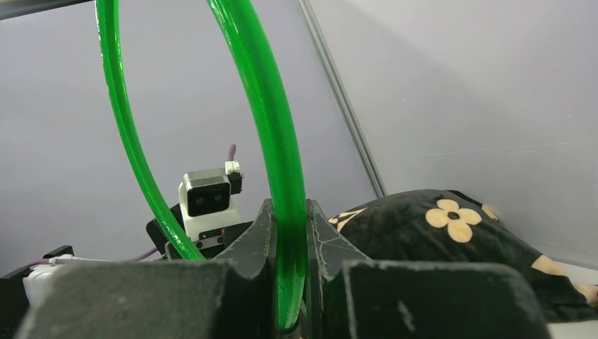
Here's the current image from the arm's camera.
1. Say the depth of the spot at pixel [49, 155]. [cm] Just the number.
70.9
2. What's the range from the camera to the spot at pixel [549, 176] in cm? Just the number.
57.9
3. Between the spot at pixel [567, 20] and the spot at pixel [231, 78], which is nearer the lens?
spot at pixel [567, 20]
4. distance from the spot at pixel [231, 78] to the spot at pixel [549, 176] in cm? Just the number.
78.0
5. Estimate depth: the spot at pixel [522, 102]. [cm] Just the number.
56.2
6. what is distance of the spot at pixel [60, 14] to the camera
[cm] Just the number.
72.1
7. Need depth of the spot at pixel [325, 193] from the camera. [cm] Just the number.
97.6
